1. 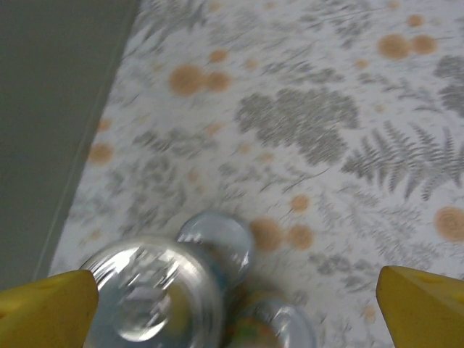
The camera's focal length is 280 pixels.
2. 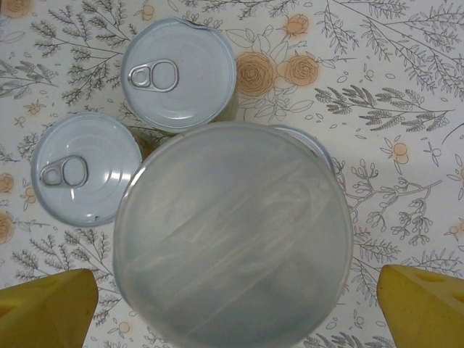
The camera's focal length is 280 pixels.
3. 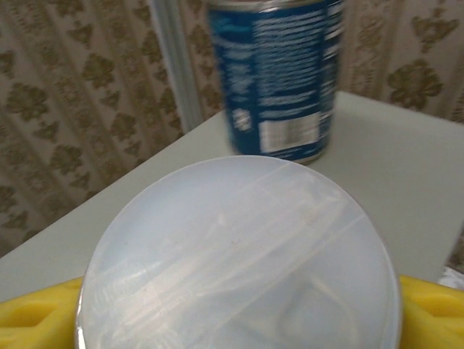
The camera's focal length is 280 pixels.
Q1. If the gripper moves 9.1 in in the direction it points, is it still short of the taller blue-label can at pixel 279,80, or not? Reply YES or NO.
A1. NO.

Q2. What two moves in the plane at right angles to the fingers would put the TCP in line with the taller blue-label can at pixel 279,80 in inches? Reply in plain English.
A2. Lining up the fingers on the taller blue-label can at pixel 279,80 means moving them 1.0 in right and 2.1 in up.

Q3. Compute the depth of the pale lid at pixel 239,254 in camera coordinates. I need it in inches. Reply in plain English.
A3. From the lens, the pale lid at pixel 239,254 is about 2.7 in away.

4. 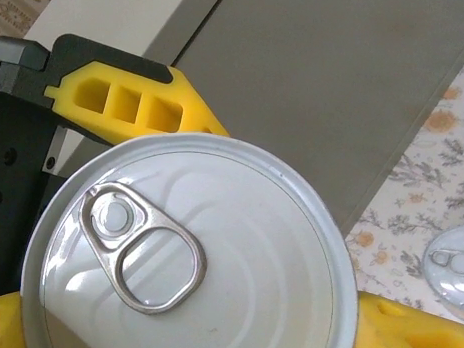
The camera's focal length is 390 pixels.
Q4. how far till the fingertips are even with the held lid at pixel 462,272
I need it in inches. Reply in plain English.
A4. For the fingertips to be even with the held lid at pixel 462,272, the arm must advance 7.2 in.

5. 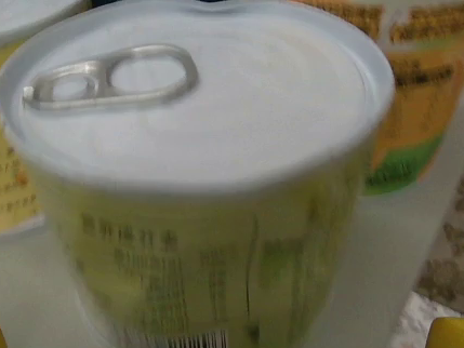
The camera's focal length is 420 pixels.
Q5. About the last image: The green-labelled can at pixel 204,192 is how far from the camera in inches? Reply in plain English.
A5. The green-labelled can at pixel 204,192 is at a depth of 2.2 in.

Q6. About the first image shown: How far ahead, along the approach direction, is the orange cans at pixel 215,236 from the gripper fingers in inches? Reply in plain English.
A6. The orange cans at pixel 215,236 lie ahead of the gripper tips, along the gripper axis, by 5.7 in.

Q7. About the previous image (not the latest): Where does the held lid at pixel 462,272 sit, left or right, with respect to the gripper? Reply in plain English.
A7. To line up with the held lid at pixel 462,272, the gripper must shift right.

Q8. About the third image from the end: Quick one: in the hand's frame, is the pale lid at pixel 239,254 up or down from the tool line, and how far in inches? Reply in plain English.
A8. In the gripper's frame, the pale lid at pixel 239,254 sits relative to its pointing line, up or down, at 1.0 in up.

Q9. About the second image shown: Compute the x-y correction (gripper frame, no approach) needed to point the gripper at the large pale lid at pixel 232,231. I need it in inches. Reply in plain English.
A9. The alignment correction needed for the large pale lid at pixel 232,231 in the gripper frame is 0.1 in left and 0.7 in up.

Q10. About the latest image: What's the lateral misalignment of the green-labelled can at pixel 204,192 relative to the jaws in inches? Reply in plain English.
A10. The left/right displacement of the green-labelled can at pixel 204,192 relative to the tool tip is 0.1 in left.

